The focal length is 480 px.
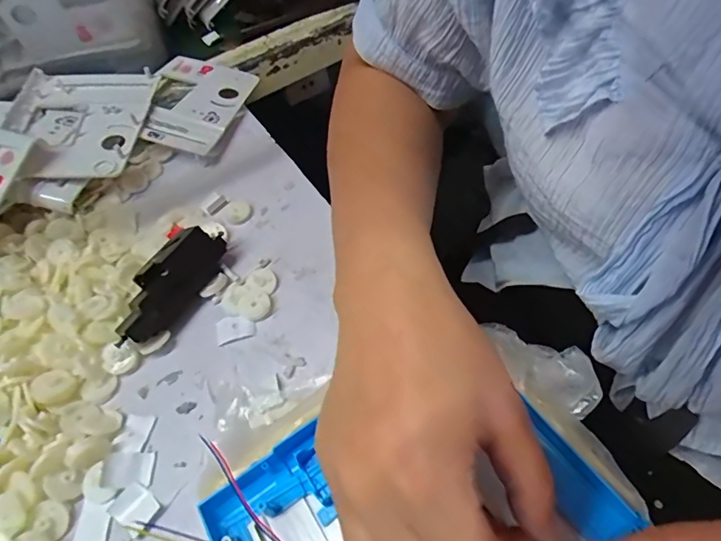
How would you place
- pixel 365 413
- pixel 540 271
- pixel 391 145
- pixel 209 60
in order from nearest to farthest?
pixel 365 413 → pixel 391 145 → pixel 540 271 → pixel 209 60

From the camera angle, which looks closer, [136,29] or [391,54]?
[391,54]

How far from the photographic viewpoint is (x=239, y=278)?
37.2 centimetres

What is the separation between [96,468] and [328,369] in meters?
0.150

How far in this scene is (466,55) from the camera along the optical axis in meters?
0.284

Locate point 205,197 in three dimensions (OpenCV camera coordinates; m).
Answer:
(-0.139, -0.065, 0.435)

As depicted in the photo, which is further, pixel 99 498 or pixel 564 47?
pixel 99 498

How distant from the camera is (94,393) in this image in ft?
1.091

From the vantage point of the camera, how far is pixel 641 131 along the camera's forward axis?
19.3 cm

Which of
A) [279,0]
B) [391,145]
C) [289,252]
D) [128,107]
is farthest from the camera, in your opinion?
[279,0]

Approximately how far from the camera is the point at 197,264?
0.362 meters

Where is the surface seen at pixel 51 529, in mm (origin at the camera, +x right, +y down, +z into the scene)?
(-177, 149, 284)

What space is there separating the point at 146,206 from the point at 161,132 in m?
0.076

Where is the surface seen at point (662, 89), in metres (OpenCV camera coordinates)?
(0.116, -0.069, 0.181)

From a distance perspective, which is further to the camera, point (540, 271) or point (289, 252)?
point (289, 252)

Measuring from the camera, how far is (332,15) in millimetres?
577

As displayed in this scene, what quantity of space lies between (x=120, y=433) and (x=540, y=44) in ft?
1.094

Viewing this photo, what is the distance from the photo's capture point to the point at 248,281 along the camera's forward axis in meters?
0.369

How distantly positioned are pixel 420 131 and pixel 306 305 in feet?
0.478

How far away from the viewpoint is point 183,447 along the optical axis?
0.304 m

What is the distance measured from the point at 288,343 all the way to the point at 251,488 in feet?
0.345

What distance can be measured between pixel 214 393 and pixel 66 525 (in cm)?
10.6

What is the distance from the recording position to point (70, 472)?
11.65 inches
